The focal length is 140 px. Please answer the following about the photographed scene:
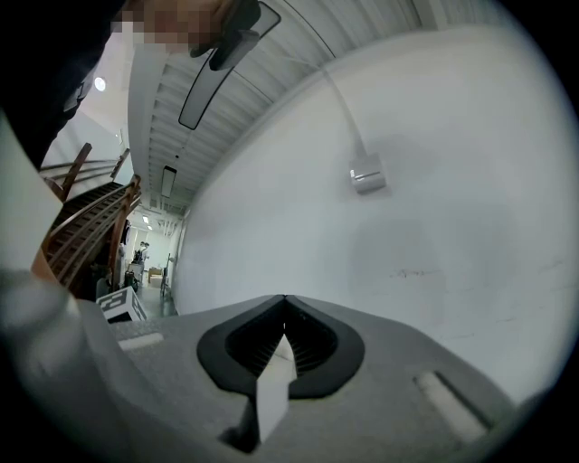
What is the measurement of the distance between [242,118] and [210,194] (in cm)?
96.4

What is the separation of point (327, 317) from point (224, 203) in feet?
3.79

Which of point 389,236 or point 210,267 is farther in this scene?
point 210,267

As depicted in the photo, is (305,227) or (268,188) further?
(268,188)

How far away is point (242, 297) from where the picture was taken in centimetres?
60.1

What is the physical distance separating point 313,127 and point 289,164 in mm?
218

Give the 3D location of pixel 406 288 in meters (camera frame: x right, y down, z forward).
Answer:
(0.258, 0.133, 0.227)

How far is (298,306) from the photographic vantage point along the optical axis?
8.3cm

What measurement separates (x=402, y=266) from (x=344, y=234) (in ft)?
0.54

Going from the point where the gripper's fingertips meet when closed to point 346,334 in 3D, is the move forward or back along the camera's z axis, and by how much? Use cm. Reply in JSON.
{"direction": "back", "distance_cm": 5.6}

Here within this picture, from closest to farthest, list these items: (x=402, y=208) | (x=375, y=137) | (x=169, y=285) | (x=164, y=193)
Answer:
(x=402, y=208) < (x=375, y=137) < (x=164, y=193) < (x=169, y=285)

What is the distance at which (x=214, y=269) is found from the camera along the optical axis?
89.7cm

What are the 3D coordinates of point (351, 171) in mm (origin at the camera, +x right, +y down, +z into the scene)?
(174, -154, 339)

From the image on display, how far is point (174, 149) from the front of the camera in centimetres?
150.0

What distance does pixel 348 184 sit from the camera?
38.2 centimetres

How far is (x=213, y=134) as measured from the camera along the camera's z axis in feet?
4.53

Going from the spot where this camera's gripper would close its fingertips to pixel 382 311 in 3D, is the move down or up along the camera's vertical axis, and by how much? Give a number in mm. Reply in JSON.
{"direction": "down", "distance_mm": 138}

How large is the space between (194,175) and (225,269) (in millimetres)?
2263

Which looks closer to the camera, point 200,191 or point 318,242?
point 318,242

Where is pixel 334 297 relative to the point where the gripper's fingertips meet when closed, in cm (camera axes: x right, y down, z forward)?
(13.1, 13.5, 22.5)

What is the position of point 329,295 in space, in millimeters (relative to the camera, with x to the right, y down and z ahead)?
(114, 185, 342)

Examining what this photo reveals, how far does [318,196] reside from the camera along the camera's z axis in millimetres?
447

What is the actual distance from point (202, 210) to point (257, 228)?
1.43m

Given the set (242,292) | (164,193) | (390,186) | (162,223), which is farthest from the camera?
(162,223)

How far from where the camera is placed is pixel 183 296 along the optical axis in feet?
5.18

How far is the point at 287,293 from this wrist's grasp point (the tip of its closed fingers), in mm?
371

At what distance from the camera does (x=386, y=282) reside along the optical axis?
0.26 metres
